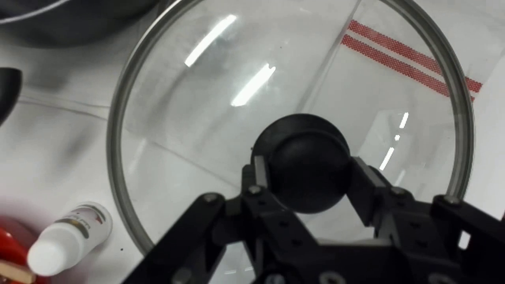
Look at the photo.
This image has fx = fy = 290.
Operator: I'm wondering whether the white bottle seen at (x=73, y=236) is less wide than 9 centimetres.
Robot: Yes.
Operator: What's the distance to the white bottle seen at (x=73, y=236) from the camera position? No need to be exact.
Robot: Roughly 24 centimetres from the viewpoint.
